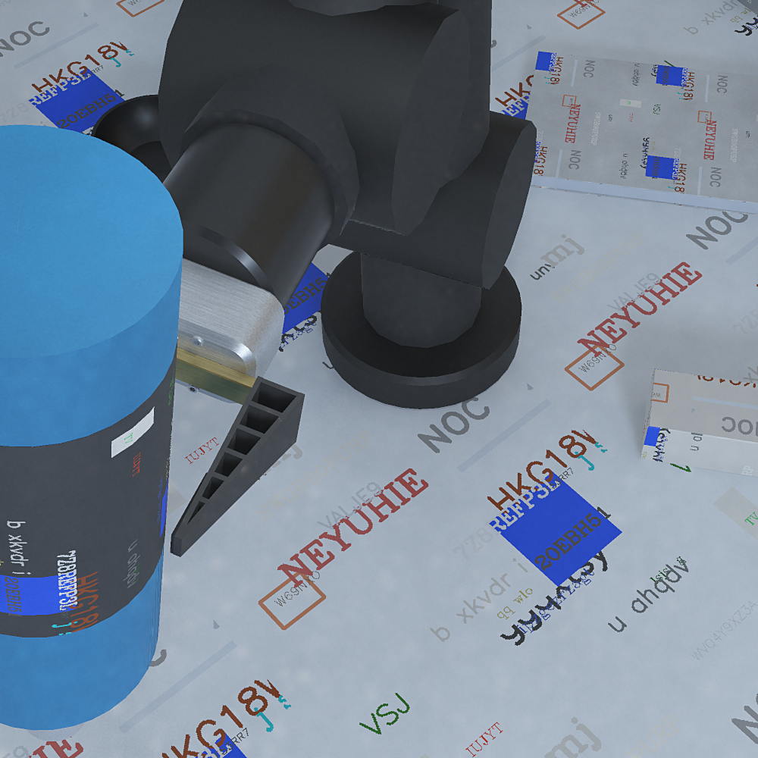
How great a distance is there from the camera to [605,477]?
0.929 metres

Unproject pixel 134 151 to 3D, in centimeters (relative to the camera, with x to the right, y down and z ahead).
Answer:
(-19.7, -18.3, 111.9)

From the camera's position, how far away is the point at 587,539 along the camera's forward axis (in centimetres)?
90.1

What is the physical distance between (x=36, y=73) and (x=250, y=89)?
635 mm

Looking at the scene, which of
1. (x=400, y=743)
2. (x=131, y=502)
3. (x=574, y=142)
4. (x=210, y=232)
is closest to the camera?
(x=131, y=502)

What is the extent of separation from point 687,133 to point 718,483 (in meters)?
0.323

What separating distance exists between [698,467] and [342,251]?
1.030 ft

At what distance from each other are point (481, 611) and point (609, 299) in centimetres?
27.5

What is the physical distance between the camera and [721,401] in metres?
0.919

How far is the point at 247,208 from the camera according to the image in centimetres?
57.1

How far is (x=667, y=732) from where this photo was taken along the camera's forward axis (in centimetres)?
82.1

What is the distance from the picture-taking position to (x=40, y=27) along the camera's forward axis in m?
1.222

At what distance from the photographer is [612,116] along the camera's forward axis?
1.121 meters

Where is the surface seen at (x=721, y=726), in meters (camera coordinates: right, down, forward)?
(0.203, 0.206, 0.823)

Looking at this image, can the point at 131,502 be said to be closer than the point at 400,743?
Yes

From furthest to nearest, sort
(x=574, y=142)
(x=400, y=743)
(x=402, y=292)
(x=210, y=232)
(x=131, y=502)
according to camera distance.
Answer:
(x=574, y=142), (x=402, y=292), (x=400, y=743), (x=210, y=232), (x=131, y=502)

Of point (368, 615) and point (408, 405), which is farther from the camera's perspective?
point (408, 405)

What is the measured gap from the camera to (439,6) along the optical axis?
2.115 ft

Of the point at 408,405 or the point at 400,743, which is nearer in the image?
the point at 400,743

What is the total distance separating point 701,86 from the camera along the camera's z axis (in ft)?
3.742

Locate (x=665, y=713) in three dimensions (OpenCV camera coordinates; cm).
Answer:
(17.1, 20.0, 82.8)

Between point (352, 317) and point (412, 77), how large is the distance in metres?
0.375

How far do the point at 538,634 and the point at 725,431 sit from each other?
0.182 metres
